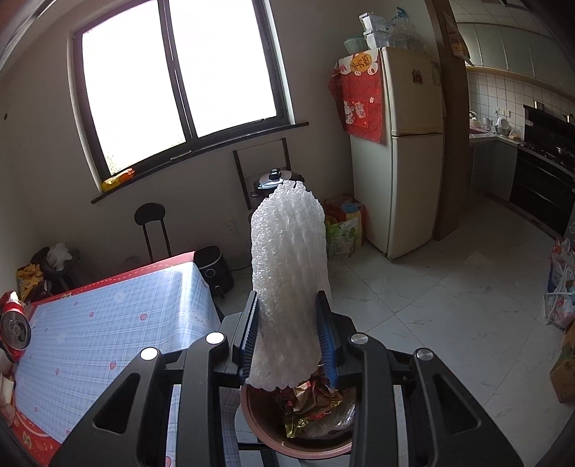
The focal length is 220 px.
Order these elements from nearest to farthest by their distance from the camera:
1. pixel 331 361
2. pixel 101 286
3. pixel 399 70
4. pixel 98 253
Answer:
pixel 331 361, pixel 101 286, pixel 399 70, pixel 98 253

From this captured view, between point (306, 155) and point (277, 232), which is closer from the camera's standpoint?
point (277, 232)

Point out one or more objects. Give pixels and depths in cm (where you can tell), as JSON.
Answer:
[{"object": "brown trash bin", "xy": [262, 425], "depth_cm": 27.0}, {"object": "black bin", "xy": [215, 268], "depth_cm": 137.6}, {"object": "fridge", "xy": [399, 151], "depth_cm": 103.3}, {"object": "can", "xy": [14, 330]}, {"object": "white foam fruit net", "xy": [287, 274]}, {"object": "black stool", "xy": [149, 214], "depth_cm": 113.0}]

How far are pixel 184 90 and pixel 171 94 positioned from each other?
0.317 ft

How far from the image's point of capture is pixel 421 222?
136.2 cm

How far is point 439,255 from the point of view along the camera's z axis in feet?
4.550

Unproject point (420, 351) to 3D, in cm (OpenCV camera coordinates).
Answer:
(4.7, 4.1, 6.0)

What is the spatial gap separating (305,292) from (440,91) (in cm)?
151.9

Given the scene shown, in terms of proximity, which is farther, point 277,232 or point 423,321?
point 423,321

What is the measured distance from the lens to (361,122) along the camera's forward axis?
1.196 meters

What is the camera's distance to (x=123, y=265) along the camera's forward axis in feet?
4.337

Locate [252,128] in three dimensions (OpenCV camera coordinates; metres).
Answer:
(-0.243, -0.743, 1.437)

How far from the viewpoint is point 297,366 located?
0.111 meters

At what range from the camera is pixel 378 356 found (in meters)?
0.063

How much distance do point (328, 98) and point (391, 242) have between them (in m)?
1.093

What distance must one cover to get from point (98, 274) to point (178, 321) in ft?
5.110

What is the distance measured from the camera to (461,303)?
101.1 cm

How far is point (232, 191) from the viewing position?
146.4 centimetres
